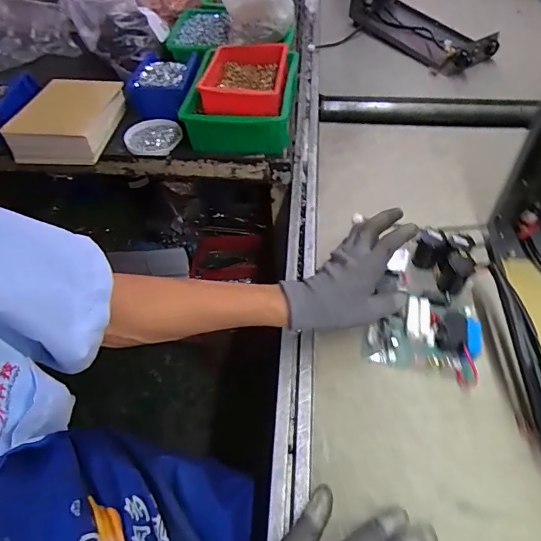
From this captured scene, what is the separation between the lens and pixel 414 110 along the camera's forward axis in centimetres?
89.9

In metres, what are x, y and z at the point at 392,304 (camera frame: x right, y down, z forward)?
(0.141, 0.039, 0.500)

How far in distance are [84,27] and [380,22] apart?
0.65 m

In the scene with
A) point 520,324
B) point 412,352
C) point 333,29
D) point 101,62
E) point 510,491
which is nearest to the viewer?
point 510,491

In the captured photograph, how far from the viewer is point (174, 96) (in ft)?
2.60

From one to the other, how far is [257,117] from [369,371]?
0.43 meters

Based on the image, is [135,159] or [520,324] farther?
[135,159]

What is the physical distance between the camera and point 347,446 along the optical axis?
0.47 metres

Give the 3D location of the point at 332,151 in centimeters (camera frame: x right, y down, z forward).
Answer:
(11.3, -21.3, 79.5)

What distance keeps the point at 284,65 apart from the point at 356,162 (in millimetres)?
214

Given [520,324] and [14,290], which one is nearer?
[14,290]

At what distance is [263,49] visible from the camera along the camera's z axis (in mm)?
826

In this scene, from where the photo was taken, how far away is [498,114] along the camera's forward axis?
89.4cm

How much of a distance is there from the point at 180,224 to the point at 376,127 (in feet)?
1.72

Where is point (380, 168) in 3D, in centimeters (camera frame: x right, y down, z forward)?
(19.4, -18.0, 77.1)

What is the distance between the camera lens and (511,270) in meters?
0.59

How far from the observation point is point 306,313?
486 mm

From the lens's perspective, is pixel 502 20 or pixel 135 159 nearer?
pixel 135 159

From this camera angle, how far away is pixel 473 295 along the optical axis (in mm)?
568

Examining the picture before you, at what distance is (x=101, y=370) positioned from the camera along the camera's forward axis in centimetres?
120.2

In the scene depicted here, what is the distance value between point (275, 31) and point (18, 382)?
0.75 m

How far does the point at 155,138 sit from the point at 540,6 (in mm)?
1143

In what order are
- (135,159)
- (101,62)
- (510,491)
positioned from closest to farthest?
(510,491), (135,159), (101,62)
